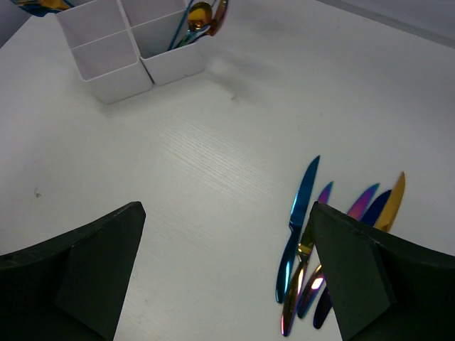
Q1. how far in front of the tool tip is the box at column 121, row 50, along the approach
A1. approx. 13.9 inches

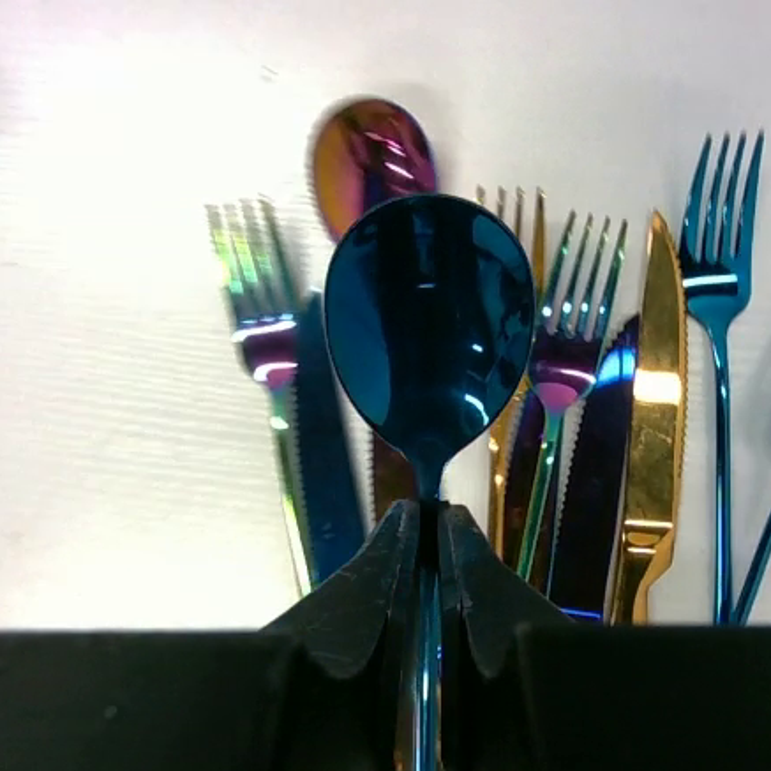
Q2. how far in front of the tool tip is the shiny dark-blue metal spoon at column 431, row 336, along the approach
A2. approx. 1.0 inches

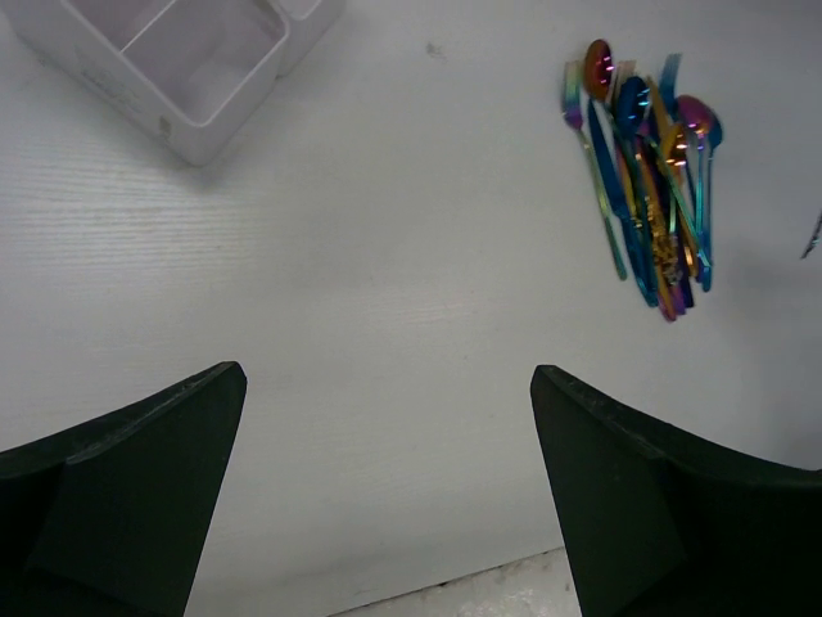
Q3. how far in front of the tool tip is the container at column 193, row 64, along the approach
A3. approx. 10.4 inches

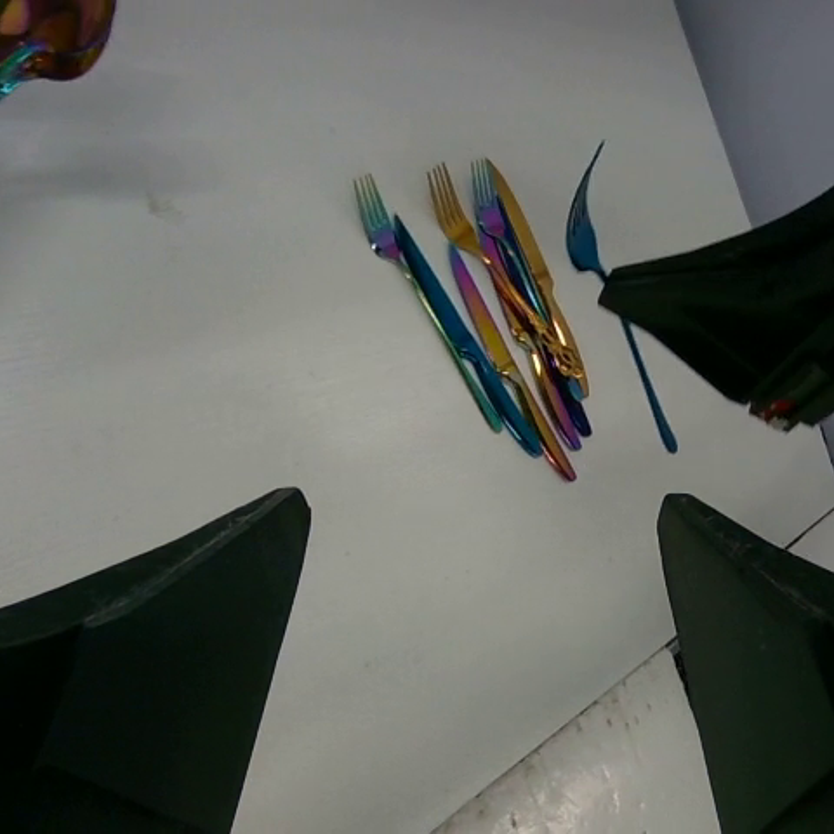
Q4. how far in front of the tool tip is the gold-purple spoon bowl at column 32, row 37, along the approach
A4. approx. 8.8 inches

